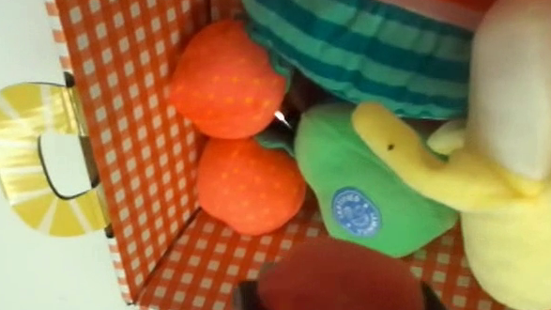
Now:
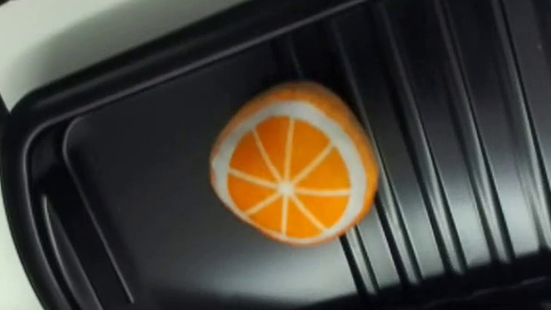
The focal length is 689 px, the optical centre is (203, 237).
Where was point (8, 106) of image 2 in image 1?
out of view
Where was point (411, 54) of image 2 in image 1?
out of view
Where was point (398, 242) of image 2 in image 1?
out of view
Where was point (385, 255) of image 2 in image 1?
out of view
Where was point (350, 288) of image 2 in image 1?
out of view
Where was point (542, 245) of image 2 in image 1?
out of view
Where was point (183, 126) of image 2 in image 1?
out of view
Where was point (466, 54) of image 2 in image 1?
out of view
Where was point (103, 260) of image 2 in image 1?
out of view
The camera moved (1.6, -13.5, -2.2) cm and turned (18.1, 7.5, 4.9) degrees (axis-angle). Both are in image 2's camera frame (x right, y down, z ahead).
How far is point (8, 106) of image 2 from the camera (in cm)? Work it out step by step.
Match in image 1: out of view, so can't triangulate
Estimated depth ≈ 29.3 cm
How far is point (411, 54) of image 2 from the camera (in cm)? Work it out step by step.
Match in image 1: out of view, so can't triangulate
Estimated depth ≈ 24.2 cm
